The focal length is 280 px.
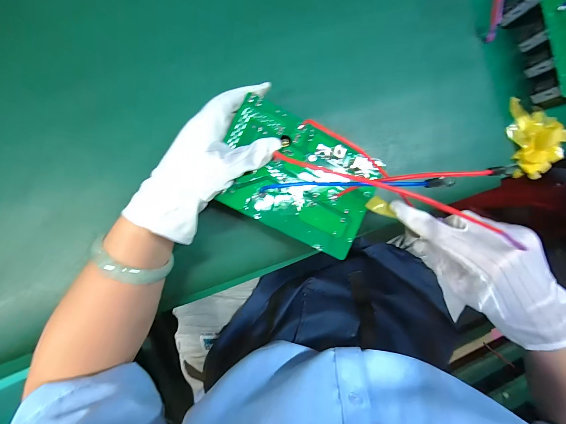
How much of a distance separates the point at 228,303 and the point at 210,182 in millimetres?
243

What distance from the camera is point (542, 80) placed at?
0.367 m

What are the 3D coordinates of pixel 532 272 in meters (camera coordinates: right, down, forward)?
(0.214, 0.052, 0.237)

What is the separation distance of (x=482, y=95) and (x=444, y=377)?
1.175 feet

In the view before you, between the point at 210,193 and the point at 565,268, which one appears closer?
the point at 210,193

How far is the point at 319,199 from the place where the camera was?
0.930 feet

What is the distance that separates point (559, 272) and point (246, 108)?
172.9 cm

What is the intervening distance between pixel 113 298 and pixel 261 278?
0.223 meters

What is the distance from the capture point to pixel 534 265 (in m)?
0.240

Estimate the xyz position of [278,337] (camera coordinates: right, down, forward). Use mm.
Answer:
(-6, 176, 391)

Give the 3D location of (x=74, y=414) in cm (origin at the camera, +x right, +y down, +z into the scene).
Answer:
(-16.0, 15.5, 21.2)

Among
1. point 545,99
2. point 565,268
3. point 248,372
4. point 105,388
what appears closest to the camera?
point 105,388

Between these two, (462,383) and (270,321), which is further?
(270,321)

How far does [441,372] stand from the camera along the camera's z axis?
0.291m

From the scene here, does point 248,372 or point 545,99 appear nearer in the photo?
point 248,372

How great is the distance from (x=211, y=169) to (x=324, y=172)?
0.374ft

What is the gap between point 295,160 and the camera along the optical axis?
0.280 m

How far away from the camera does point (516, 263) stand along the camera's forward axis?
0.236 metres

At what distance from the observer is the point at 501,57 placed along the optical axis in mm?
378

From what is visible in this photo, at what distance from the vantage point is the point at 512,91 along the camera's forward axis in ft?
1.243

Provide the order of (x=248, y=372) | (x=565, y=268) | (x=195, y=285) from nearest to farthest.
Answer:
(x=248, y=372), (x=195, y=285), (x=565, y=268)

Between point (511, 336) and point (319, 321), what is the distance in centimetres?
21.9

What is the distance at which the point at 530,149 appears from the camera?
360mm
